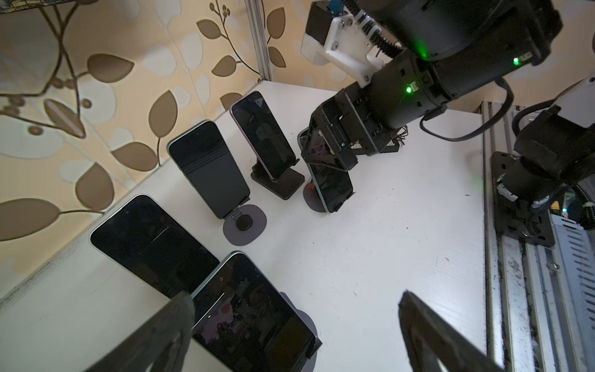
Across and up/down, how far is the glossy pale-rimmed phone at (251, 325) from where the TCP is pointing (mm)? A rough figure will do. 42 millimeters to the left and 111 millimeters down
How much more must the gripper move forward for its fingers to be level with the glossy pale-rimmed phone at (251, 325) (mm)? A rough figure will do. 59 millimeters
